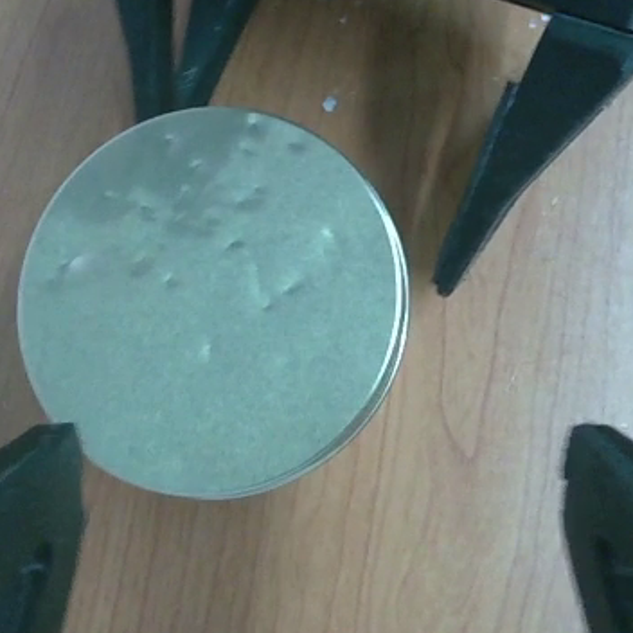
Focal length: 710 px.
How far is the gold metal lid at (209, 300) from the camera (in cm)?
15.2
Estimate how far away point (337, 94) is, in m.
0.228
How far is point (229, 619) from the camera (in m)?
0.191
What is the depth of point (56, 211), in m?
0.154
